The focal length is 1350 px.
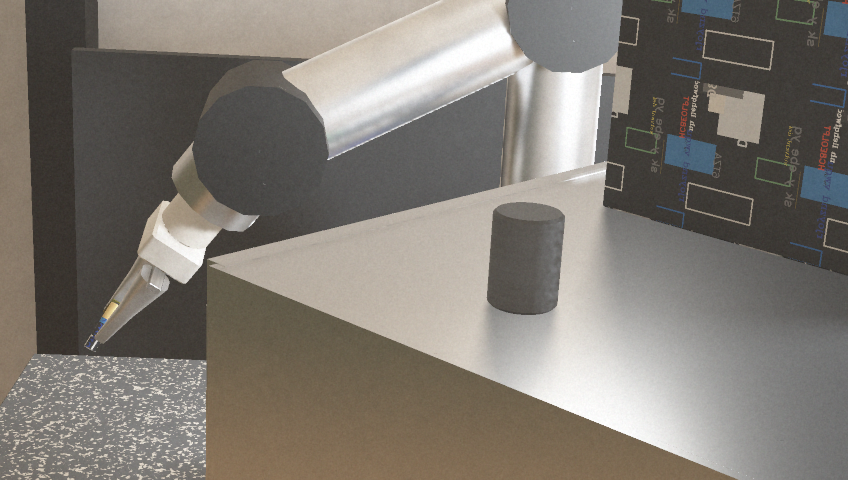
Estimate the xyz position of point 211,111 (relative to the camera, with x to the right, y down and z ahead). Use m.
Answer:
(-0.157, -0.095, 0.994)

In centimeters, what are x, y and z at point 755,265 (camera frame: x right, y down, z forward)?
(13.6, 1.0, 55.1)

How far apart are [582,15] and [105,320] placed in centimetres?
47.3

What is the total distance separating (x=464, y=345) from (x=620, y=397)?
6.0cm

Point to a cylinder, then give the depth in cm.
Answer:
[525, 258], 47.4 cm

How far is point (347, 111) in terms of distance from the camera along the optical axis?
3.381 feet

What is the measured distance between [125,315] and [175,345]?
1.862ft

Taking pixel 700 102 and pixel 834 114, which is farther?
pixel 700 102

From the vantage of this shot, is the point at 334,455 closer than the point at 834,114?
Yes

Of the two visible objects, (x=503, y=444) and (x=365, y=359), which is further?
(x=365, y=359)

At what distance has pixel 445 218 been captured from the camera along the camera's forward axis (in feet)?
1.941

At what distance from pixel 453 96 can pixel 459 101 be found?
1.702 feet

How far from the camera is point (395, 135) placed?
1.591 metres

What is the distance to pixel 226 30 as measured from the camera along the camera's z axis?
326.2 cm

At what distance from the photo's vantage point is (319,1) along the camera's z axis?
3.289 m

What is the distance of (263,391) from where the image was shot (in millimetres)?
505

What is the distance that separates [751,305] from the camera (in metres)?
0.504

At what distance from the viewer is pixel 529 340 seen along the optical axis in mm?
458
